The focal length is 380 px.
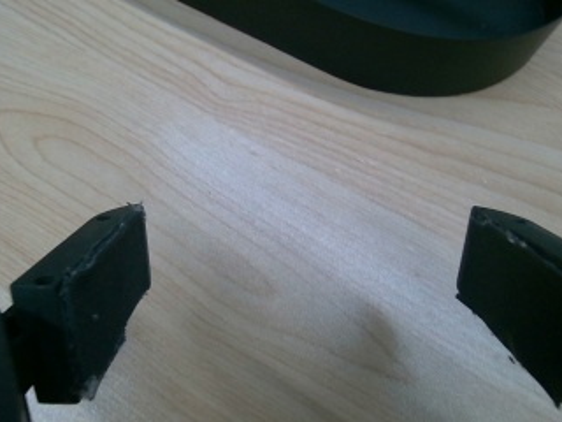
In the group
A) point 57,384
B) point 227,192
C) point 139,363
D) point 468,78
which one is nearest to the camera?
point 57,384

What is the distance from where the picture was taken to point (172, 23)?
0.565 ft

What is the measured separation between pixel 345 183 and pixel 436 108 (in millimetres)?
57

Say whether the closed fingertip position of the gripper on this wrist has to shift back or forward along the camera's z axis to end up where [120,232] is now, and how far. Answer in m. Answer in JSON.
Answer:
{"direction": "back", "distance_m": 0.033}

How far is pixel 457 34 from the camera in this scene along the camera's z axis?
0.595ft

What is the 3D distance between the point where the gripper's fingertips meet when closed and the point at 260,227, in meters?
0.023

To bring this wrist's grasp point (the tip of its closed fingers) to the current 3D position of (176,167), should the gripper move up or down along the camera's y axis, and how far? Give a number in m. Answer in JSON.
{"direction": "up", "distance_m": 0.022}

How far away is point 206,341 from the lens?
11.3 cm

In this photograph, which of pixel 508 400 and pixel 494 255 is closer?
pixel 494 255

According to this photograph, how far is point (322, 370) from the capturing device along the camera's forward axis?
0.368ft

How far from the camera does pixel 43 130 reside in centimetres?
14.1

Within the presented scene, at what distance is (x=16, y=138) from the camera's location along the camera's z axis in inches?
5.48

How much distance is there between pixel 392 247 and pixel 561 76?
0.125 m

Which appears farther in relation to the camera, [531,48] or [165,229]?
[531,48]

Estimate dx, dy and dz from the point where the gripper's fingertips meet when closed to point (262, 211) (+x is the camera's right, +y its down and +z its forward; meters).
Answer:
(-0.013, -0.006, 0.021)

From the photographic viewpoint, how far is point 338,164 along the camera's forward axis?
14.5cm

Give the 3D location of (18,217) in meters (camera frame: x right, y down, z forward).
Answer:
(-0.089, 0.002, 0.126)

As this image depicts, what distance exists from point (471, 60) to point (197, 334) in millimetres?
141

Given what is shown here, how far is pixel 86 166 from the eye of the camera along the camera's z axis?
136 mm

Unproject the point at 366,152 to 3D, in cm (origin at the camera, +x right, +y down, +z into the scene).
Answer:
(3.3, -2.3, 14.9)

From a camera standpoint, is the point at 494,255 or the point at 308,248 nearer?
the point at 494,255

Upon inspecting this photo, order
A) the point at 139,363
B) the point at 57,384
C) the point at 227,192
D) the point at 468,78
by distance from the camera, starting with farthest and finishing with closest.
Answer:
1. the point at 468,78
2. the point at 227,192
3. the point at 139,363
4. the point at 57,384

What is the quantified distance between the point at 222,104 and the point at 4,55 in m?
0.095

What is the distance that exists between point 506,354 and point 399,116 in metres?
0.094

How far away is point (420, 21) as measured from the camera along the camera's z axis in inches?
7.21

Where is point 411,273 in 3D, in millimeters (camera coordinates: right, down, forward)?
(43, 21, 128)

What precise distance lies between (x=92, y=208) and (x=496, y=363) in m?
0.139
